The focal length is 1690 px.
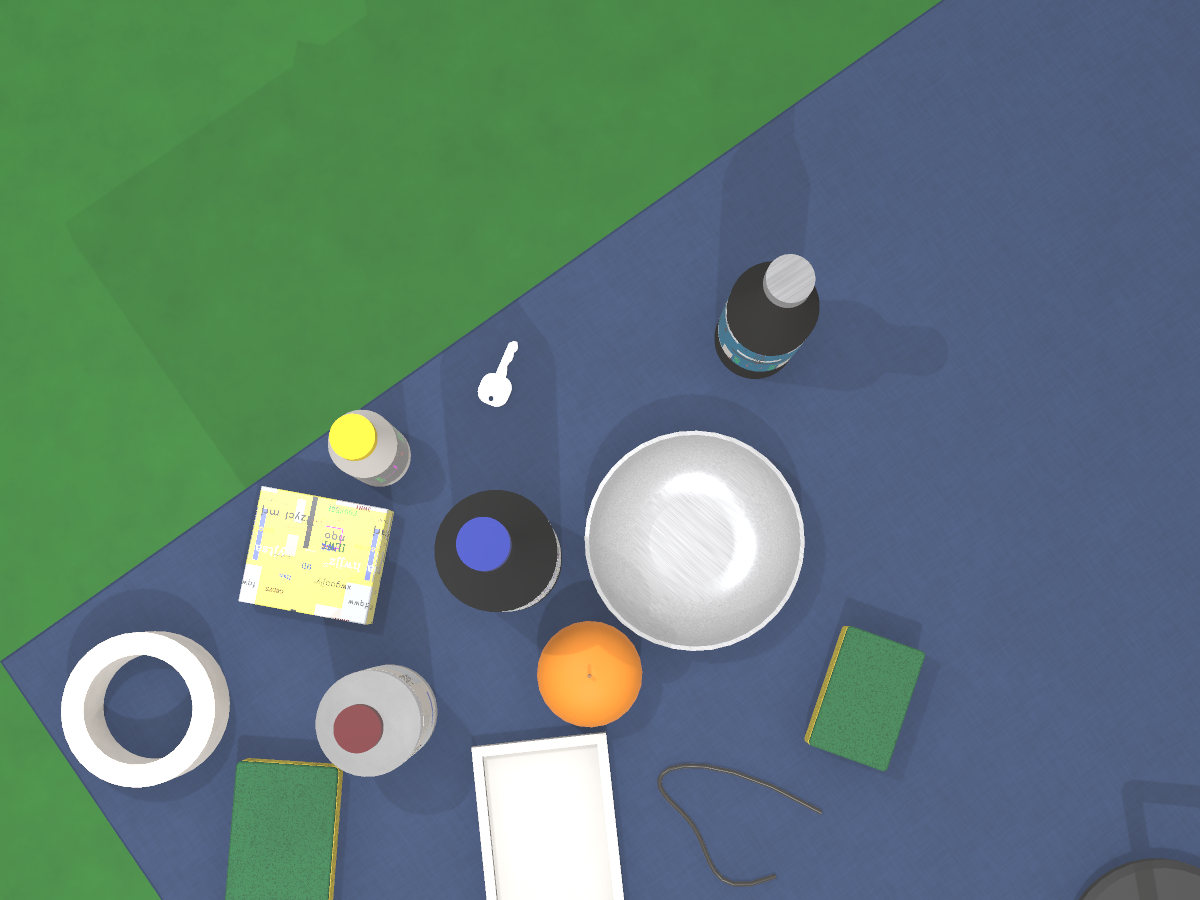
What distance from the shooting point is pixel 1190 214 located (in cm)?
125.8

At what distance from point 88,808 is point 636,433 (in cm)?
114.0

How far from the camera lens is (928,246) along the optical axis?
4.119 ft

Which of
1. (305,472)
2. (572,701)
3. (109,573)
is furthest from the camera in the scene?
(109,573)

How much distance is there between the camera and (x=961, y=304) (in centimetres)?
125.2

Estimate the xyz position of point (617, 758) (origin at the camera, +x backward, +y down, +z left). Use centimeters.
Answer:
(-122.0, 22.3, -1.3)

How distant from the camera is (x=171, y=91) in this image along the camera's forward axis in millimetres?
2144

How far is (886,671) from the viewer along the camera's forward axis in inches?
47.00

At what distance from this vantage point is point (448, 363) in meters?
1.25

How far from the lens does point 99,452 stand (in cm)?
210.1

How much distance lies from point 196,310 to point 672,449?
42.35 inches

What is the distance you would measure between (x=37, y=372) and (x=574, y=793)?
3.870 feet

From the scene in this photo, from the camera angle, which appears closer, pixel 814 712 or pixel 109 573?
pixel 814 712

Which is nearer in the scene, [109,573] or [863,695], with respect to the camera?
[863,695]

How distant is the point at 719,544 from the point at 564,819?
22.8 centimetres

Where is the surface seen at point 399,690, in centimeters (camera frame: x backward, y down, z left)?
(-110.2, 15.7, 13.1)

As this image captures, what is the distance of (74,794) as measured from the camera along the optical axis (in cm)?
206.2

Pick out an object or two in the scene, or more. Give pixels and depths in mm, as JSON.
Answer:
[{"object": "bottle", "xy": [369, 448], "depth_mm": 1097}]
